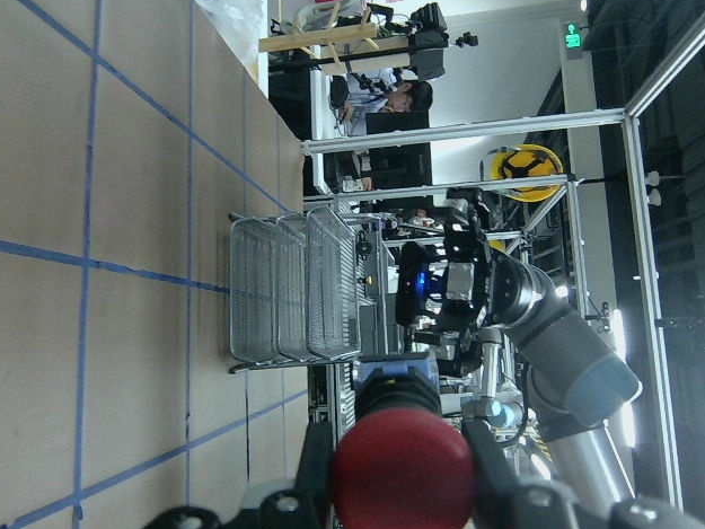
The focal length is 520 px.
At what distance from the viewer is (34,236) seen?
491mm

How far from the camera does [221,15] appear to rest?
1036 millimetres

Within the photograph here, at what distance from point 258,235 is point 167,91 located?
30.9cm

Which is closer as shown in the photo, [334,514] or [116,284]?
[334,514]

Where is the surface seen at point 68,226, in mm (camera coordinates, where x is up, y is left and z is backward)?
(39, 291, -537)

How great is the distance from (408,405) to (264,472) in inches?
39.90

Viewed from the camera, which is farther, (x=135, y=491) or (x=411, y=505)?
(x=135, y=491)

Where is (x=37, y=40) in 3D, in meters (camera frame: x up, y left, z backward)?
(0.218, 0.306, -0.508)

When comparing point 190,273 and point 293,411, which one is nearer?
point 190,273

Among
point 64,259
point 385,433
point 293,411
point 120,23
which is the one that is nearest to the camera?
point 385,433

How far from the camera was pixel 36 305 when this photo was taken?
48.9 centimetres

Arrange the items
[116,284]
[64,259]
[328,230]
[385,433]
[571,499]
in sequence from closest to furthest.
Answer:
[571,499] → [385,433] → [64,259] → [116,284] → [328,230]

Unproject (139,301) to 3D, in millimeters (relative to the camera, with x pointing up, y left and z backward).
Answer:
(-47, 268, -659)

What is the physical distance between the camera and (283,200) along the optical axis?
1344 millimetres

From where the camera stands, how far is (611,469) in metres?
0.583

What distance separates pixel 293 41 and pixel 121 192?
83.6 centimetres

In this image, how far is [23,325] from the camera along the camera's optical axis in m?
0.471

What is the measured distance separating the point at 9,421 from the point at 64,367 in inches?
3.10

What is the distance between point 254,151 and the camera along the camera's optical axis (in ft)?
3.718

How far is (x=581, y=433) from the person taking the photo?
1.925ft

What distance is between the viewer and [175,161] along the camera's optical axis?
0.777 metres

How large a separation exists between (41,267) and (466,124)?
3.910ft

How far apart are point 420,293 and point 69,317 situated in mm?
354
